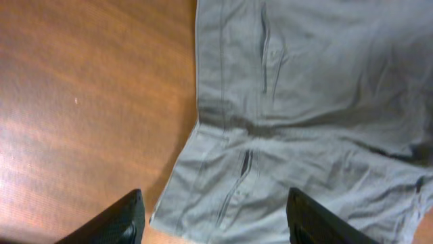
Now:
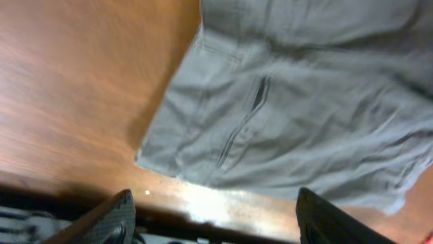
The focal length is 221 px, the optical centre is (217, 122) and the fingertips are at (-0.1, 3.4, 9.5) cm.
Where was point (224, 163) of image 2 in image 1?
[222, 222]
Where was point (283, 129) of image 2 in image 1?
[269, 190]
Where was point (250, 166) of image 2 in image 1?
[245, 224]
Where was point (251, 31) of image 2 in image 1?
[234, 118]
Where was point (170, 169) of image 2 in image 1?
[177, 229]
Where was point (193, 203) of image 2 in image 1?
out of view
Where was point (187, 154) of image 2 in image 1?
[191, 216]
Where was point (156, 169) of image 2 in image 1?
[166, 230]
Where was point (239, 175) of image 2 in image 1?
[237, 234]
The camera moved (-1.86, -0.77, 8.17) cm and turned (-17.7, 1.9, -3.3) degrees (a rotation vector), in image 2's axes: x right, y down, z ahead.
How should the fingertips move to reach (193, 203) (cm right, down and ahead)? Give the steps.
In image 1: out of view, so can't triangulate
Estimated depth ≈ 30.2 cm
Right of the camera ≈ -3.4 cm
Down from the camera ≈ 11.2 cm
Offset = (right, down, depth) − fingertips = (-3.4, 11.2, 30.2) − (-0.1, 3.4, 9.5) = (-3.3, 7.8, 20.7) cm
Is that point where the fingertips would close? no
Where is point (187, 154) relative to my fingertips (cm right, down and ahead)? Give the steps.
In image 1: (191, 216)
Lens distortion: small
Without the rotation = (191, 216) rotated by (17.7, -1.9, 3.3) degrees = (183, 141)
Shift in y = 141 − 154 = -13 px
Pixels from centre = 141 − 122 = 19 px
Depth = (focal length × move down − pixels from centre × move ahead) / shift = (221 × (-0.77) − 19 × 8.17) / (-13) = (-170.17 − 155.23) / (-13) = -325.4 / (-13) = 25.0 cm
Right of the camera = (x − centre x) × depth / focal length = (187 − 217) × 25.0 / 221 = -3.4 cm
Down from the camera = (y − centre y) × depth / focal length = (154 − 122) × 25.0 / 221 = 3.6 cm
Offset = (right, down, depth) − fingertips = (-3.4, 3.6, 25.0) − (-0.1, 3.4, 9.5) = (-3.3, 0.2, 15.5) cm
Is that point where the fingertips would close? no
